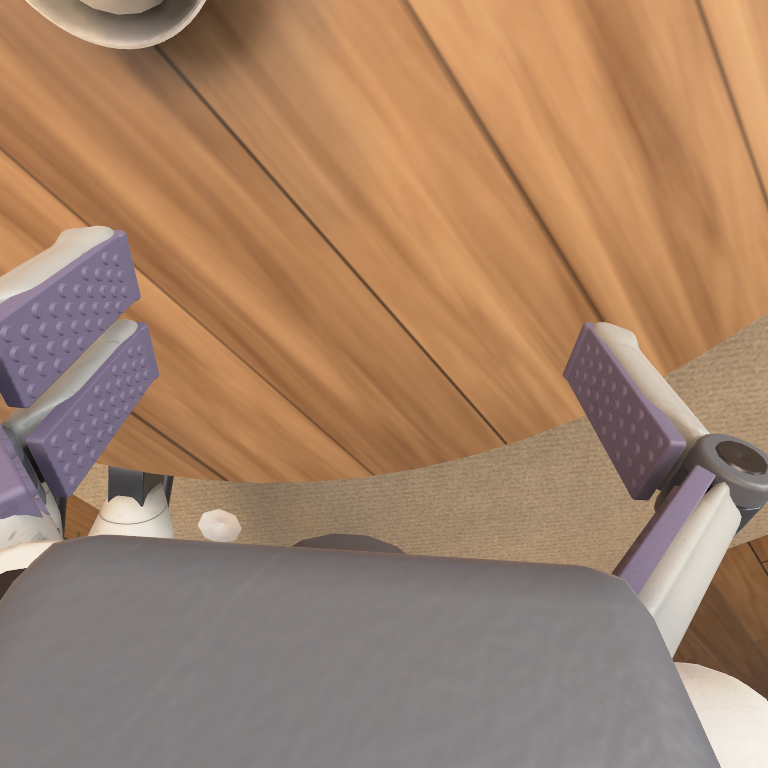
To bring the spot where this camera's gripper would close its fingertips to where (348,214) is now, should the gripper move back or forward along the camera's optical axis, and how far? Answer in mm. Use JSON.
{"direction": "forward", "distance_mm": 232}

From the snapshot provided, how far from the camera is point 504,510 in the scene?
1.203m

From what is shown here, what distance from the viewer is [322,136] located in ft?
1.093

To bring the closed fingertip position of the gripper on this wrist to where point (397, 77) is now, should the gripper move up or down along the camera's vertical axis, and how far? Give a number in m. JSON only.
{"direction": "up", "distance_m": 0.190}

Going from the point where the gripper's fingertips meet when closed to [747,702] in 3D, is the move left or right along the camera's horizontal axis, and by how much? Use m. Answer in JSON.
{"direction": "right", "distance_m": 0.037}

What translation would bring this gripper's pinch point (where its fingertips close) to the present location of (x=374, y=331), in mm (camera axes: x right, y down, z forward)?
(-3, -32, 290)

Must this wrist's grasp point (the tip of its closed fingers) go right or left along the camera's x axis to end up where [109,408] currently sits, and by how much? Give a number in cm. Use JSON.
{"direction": "left", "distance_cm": 6.3}

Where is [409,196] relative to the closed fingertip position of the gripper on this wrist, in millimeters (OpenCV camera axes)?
(25, -127, 223)

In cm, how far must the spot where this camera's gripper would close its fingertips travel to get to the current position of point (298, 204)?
26.6

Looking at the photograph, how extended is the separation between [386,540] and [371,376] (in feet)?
3.093

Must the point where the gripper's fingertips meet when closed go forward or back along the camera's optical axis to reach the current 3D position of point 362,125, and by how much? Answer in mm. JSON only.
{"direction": "forward", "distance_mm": 197}

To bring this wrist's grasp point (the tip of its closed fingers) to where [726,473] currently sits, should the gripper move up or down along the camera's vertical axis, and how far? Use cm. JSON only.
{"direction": "down", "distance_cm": 3.2}

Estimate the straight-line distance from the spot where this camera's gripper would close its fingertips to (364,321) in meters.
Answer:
0.287

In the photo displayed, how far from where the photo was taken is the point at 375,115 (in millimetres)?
325

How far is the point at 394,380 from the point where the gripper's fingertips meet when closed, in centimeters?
32.0

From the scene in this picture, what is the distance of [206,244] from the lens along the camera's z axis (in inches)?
14.94

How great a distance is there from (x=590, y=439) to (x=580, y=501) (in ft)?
0.684

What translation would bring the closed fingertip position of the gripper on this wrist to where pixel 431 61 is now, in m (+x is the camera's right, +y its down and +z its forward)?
(0.037, -0.196, 0.175)

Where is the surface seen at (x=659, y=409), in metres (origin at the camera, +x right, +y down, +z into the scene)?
(0.059, 0.005, 0.100)

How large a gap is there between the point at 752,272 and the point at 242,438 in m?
0.491
